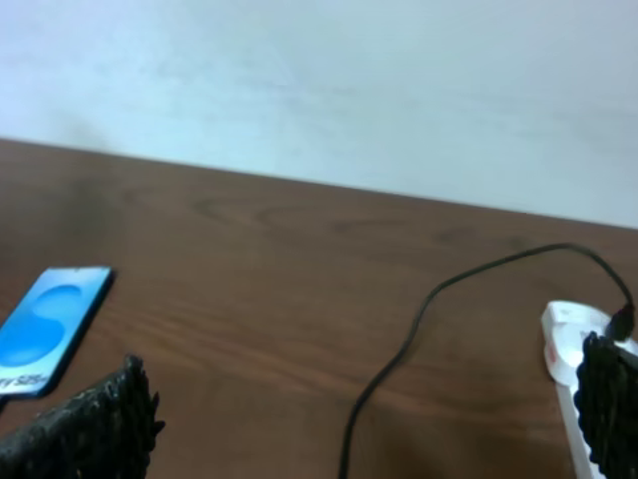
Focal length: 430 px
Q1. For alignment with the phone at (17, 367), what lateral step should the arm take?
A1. 28.4 cm left

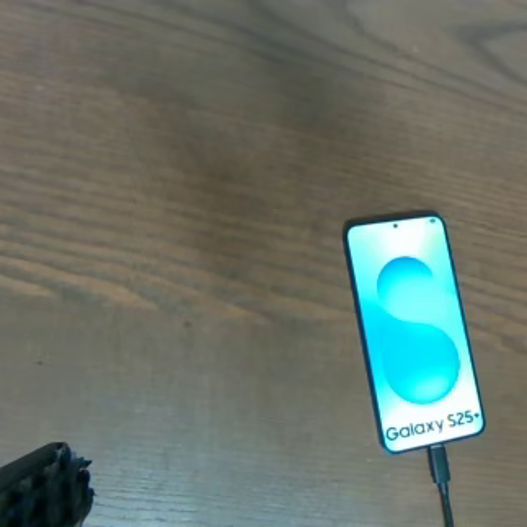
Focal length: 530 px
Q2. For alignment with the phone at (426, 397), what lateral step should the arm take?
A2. 5.7 cm right

